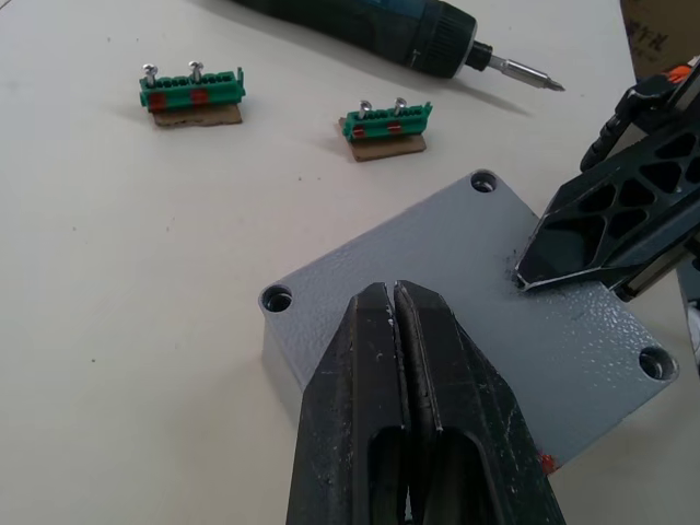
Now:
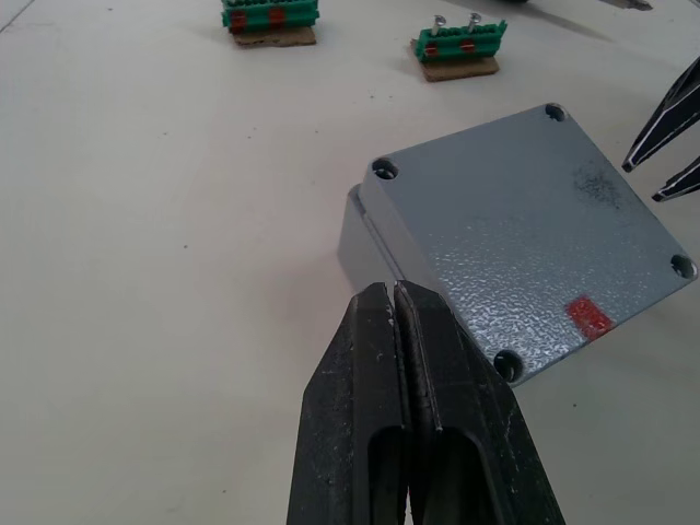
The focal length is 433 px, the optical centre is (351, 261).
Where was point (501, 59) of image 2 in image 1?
[428, 137]
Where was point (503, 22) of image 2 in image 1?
[429, 104]
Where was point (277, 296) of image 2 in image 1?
[193, 412]
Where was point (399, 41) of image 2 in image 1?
[327, 117]
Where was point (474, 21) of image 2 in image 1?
[399, 105]
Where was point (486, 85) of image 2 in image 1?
[414, 164]
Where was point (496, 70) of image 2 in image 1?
[423, 148]
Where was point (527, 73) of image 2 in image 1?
[454, 151]
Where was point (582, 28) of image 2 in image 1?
[505, 104]
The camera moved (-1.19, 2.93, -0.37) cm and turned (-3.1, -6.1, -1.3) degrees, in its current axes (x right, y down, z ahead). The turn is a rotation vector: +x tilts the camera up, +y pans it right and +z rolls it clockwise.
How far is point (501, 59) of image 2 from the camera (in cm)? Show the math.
In image 1: (428, 137)
Lens distortion: small
Without the rotation = (428, 137) rotated by (3.1, 6.1, 1.3) degrees = (482, 110)
Disparity in y = 110 - 59 = 51 px
Pixels from centre = 110 - 261 = -151 px
Depth = (focal length × move down - pixels from centre × move ahead) / disparity = (433 × 2.93 - (-151) × (-0.37)) / 51 = (1268.69 - 55.87) / 51 = 1212.82 / 51 = 23.8 cm
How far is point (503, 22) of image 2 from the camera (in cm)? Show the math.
In image 1: (429, 104)
Lens distortion: small
Without the rotation = (429, 104) rotated by (3.1, 6.1, 1.3) degrees = (484, 75)
Disparity in y = 75 - 22 = 53 px
Pixels from centre = 75 - 261 = -186 px
Depth = (focal length × move down - pixels from centre × move ahead) / disparity = (433 × 2.93 - (-186) × (-0.37)) / 53 = (1268.69 - 68.82) / 53 = 1199.87 / 53 = 22.6 cm
